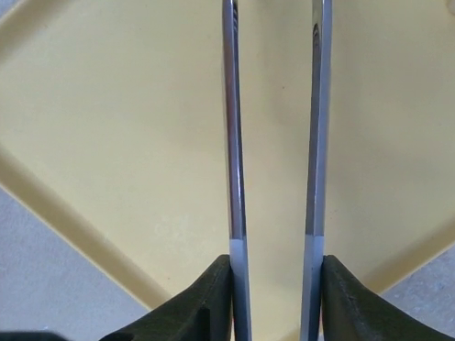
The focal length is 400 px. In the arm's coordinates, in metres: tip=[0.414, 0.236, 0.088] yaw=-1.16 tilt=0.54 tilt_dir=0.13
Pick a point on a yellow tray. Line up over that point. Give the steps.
Yellow tray: pixel (83, 88)
Going straight down, the gripper lands at: (257, 201)
Offset right in the picture: about -0.077 m
Offset up in the picture: about 0.060 m
Picture right, in the arm's axes = (cos(yaw), sin(yaw)) = (cos(-1.16), sin(-1.16)) = (0.399, -0.917)
Picture up, in the arm's axes = (-sin(yaw), cos(yaw)) = (0.917, 0.399)
Move = offset right * picture right + offset up * picture up = -0.077 * (0.399, -0.917) + 0.060 * (0.917, 0.399) = (0.024, 0.095) m
Target = tip + move = (0.414, 0.236) + (0.024, 0.095) = (0.438, 0.331) m
Distance to move = sqrt(0.024^2 + 0.095^2) = 0.098 m
Lined up to begin with (within 0.02 m)? 0.098 >= 0.02, so no
